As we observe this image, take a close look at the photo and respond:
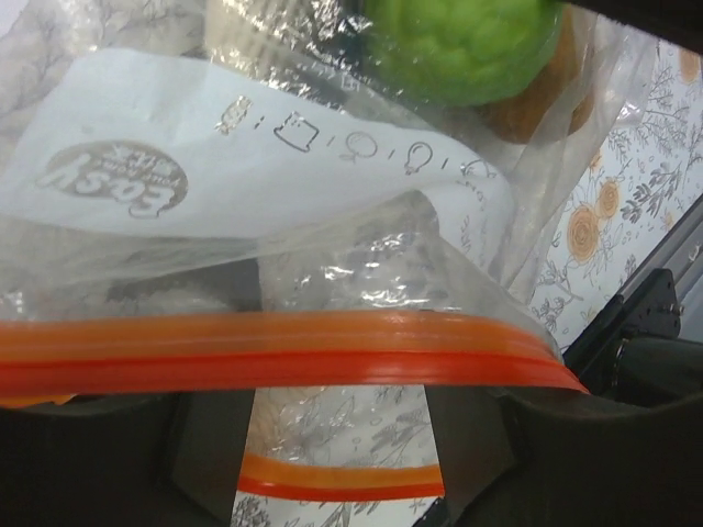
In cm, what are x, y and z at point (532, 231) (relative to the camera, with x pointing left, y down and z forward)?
(-11.7, -2.2, 26.4)

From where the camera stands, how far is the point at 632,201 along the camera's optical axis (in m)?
0.330

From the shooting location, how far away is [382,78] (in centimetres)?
17.5

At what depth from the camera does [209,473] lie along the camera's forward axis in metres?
0.094

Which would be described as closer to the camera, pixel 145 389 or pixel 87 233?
pixel 145 389

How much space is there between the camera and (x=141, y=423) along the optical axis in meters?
0.062

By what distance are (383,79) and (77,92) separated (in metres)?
0.110

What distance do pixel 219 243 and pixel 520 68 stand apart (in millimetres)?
131

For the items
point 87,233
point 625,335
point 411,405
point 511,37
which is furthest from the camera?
point 625,335

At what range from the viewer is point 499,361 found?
0.293ft

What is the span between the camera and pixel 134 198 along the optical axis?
132 millimetres

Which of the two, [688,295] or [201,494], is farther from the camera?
[688,295]

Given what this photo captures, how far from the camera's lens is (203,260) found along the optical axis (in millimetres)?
148

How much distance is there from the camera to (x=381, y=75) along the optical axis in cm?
17.4

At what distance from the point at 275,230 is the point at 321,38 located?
7.6 centimetres

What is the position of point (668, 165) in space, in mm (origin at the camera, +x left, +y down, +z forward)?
(-275, -87, 360)

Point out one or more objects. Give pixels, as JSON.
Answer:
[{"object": "thin orange-red zipper strip", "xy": [287, 349]}]
